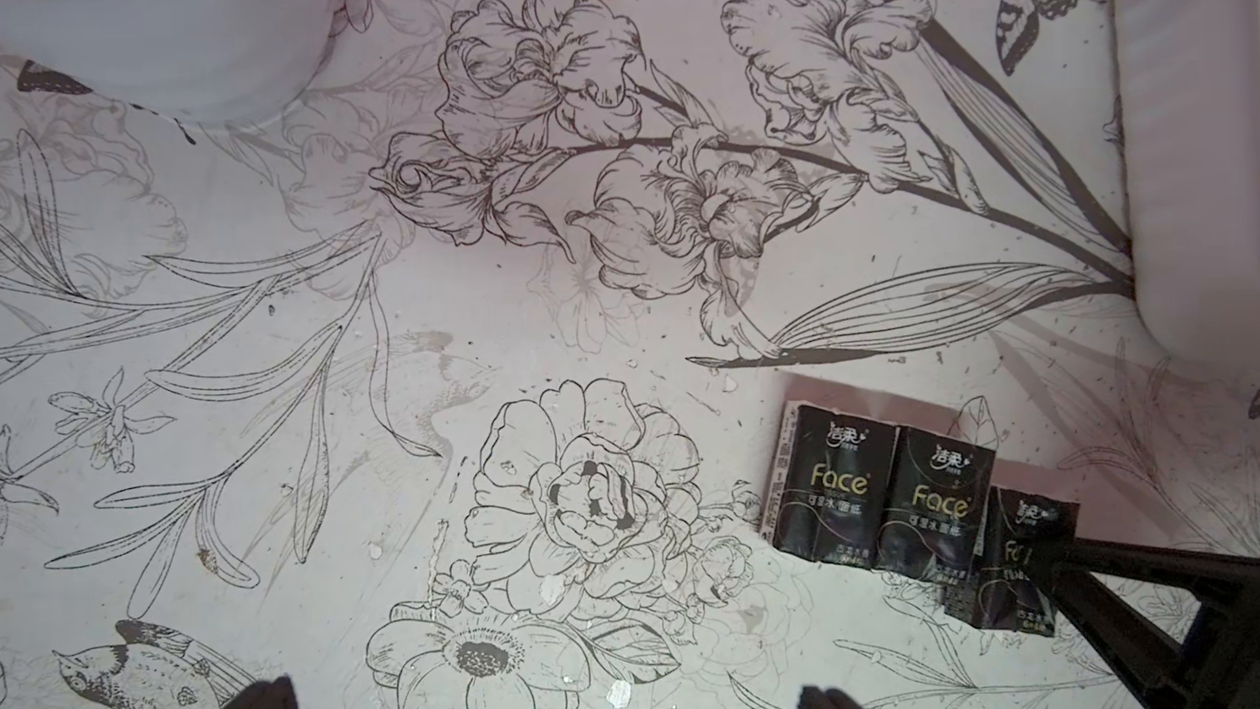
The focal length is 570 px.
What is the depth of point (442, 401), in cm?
24.6
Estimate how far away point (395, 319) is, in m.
0.24
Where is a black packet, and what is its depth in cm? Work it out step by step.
Location: (940, 470)
Opposite edges: (920, 579), (948, 438)
Span in the image = sqrt((948 - 920)^2 + (579 - 438)^2) = 144 px
Physical span ≈ 6.0 cm
Depth = focal length * physical span / span in the image = 570 * 6.0 / 144 = 23.8 cm
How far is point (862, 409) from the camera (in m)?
0.27
